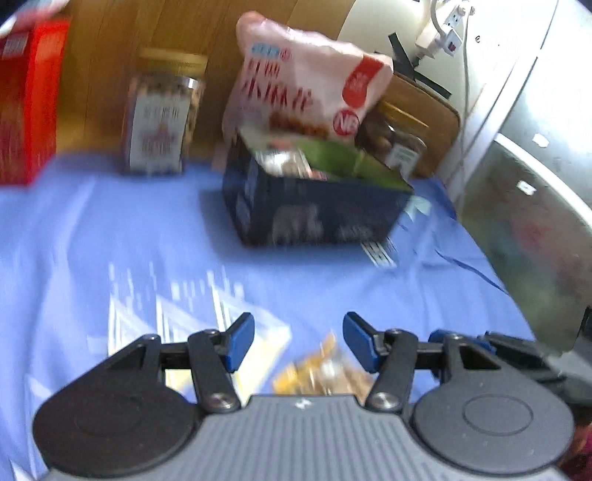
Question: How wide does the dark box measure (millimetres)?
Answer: 218 mm.

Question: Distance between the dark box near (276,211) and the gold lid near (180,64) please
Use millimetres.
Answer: 199 mm.

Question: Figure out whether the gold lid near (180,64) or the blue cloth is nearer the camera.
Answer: The blue cloth.

